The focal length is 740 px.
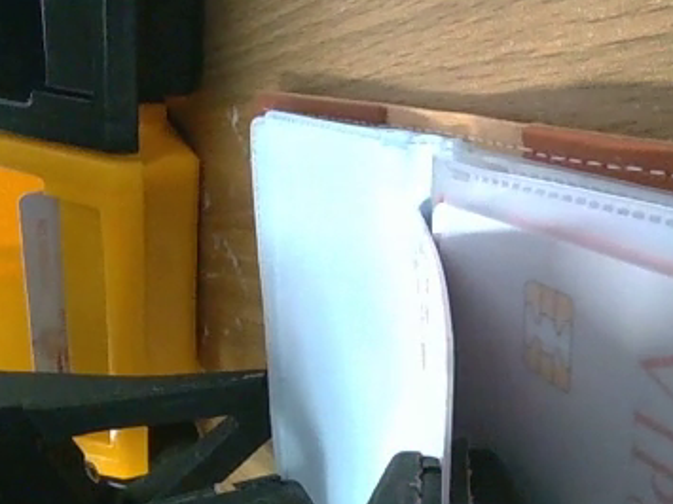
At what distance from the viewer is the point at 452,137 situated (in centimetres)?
10.8

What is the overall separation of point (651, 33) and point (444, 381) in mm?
51

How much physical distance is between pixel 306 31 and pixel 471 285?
0.290 ft

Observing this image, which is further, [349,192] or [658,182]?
[349,192]

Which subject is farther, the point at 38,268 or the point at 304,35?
the point at 38,268

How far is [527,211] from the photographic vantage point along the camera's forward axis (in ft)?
0.285

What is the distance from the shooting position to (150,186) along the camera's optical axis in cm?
23.3

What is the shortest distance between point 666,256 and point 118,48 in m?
0.170

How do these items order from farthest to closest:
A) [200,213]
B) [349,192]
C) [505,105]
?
[200,213]
[349,192]
[505,105]

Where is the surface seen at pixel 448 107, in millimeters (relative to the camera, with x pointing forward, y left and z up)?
(118, -18, 23)

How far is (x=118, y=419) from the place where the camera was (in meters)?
0.193

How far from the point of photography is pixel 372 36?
13.7 cm

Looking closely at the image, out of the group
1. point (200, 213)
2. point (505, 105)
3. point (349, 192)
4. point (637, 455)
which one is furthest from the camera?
point (200, 213)

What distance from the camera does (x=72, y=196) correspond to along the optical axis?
22.4 cm

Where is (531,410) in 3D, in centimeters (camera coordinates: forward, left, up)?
(9.0, -2.4, -2.0)

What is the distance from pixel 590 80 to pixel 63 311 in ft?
0.670

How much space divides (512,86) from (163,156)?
0.158 meters

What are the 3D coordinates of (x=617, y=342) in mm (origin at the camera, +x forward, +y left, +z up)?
(76, -30, -10)

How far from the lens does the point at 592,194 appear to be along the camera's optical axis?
78 mm

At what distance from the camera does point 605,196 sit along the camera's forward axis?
0.076 metres

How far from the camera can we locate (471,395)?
102 millimetres

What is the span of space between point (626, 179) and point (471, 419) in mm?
40

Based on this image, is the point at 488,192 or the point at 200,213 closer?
the point at 488,192
